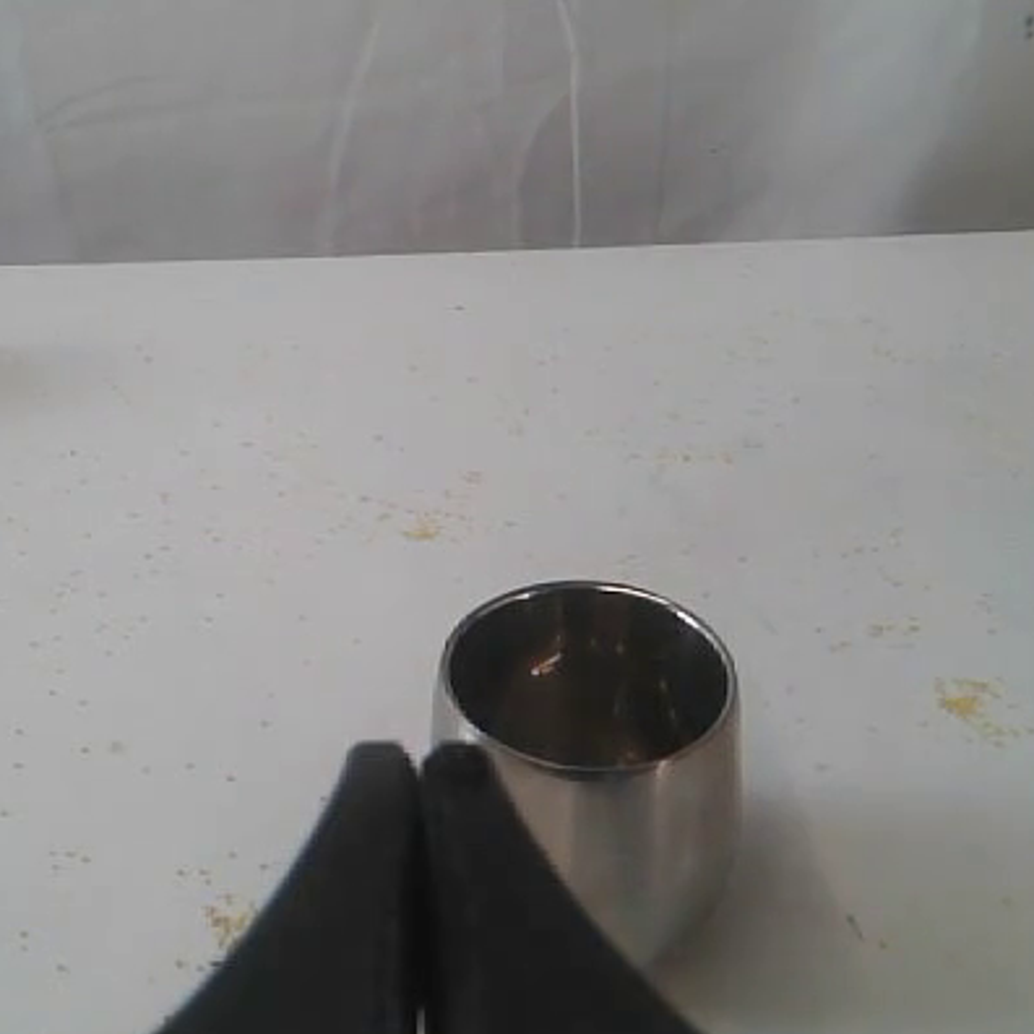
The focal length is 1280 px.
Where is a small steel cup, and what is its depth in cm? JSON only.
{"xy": [597, 694], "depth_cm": 32.9}
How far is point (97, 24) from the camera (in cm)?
72.8
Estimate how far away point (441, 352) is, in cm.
61.0
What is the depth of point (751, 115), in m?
0.75
